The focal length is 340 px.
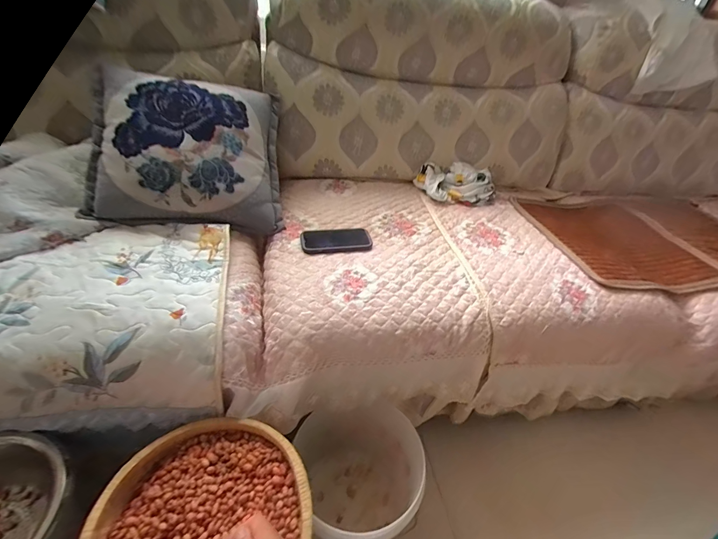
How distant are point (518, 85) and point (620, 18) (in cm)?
37.6

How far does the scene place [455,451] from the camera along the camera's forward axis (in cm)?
87.8

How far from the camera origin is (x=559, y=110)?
1049 mm

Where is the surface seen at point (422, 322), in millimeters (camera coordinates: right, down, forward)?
(118, 97, 629)

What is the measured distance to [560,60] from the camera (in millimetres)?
1034

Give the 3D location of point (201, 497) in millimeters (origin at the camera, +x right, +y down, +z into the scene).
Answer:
(-228, 330, 493)

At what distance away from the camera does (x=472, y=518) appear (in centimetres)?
77.5

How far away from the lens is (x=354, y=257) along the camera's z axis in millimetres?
724

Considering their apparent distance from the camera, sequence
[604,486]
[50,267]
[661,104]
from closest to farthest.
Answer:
[50,267], [604,486], [661,104]

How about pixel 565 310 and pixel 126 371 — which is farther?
pixel 565 310

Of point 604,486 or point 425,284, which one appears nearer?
point 425,284

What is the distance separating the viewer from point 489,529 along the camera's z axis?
76.4cm

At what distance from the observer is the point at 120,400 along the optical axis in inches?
21.56

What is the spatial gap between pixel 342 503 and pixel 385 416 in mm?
239

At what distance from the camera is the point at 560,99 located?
104.9cm

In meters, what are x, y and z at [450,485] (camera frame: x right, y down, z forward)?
(0.220, 0.518, 0.816)

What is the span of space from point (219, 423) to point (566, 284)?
2.423ft

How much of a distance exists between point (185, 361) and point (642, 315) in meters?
0.90

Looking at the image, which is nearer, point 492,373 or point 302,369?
point 302,369

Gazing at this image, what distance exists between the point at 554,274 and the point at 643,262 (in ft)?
0.98

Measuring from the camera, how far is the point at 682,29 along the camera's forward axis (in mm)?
1034

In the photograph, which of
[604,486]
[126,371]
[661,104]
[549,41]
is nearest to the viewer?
[126,371]

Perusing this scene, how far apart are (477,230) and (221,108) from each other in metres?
0.68
